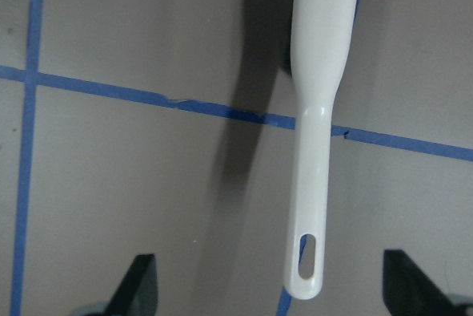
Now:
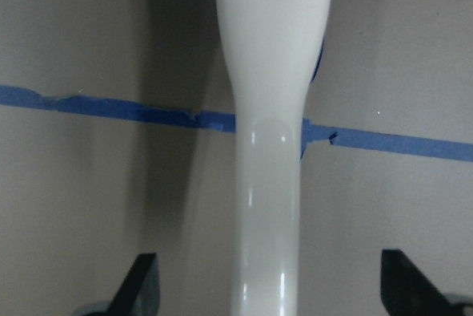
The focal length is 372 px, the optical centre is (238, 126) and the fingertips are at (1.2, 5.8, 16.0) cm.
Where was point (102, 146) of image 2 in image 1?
[201, 133]
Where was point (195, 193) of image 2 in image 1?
[256, 169]
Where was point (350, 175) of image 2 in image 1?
[357, 160]
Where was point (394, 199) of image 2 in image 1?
[386, 179]
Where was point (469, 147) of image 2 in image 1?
[433, 144]
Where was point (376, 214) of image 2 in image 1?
[374, 189]
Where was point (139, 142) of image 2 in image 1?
[225, 131]
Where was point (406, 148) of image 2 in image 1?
[393, 143]
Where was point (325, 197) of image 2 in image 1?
[340, 175]
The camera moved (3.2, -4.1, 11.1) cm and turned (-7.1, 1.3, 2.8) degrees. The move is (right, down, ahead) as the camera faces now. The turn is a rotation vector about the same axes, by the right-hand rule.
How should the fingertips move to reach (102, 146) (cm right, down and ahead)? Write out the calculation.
In image 1: (201, 133)
Lens distortion: small
With the camera's turn undone = (201, 133) rotated by (7.1, -1.3, -2.8) degrees = (191, 89)
Parallax in x = 191 - 102 = 89 px
Pixels from centre = 191 - 238 = -47 px
Depth = (focal length * move right - pixels from centre * move ahead) / parallax = (372 * 3.2 - (-47) * 11.1) / 89 = (1190.4 - (-521.7)) / 89 = 1712.1 / 89 = 19.2 cm
Right of the camera = (x - centre x) * depth / focal length = (102 - 238) * 19.2 / 372 = -7.0 cm
Down from the camera = (y - centre y) * depth / focal length = (146 - 126) * 19.2 / 372 = 1.0 cm
From the fingertips = (right, down, depth) - fingertips = (-7.0, 1.0, 19.2) - (1.2, 5.8, 16.0) = (-8.2, -4.8, 3.2) cm
If I closed now, would that point be between the fingertips? no
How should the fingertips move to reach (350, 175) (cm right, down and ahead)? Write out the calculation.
In image 1: (357, 160)
Lens distortion: small
With the camera's turn undone = (357, 160) rotated by (7.1, -1.3, -2.8) degrees = (348, 108)
Parallax in y = 108 - 175 = -67 px
Pixels from centre = 108 - 126 = -18 px
Depth = (focal length * move down - pixels from centre * move ahead) / parallax = (372 * (-4.1) - (-18) * 11.1) / (-67) = (-1525.2 - (-199.8)) / (-67) = -1325.4 / (-67) = 19.8 cm
Right of the camera = (x - centre x) * depth / focal length = (350 - 238) * 19.8 / 372 = 6.0 cm
Down from the camera = (y - centre y) * depth / focal length = (175 - 126) * 19.8 / 372 = 2.6 cm
From the fingertips = (right, down, depth) - fingertips = (6.0, 2.6, 19.8) - (1.2, 5.8, 16.0) = (4.8, -3.2, 3.8) cm
If I closed now, would that point be between the fingertips? no
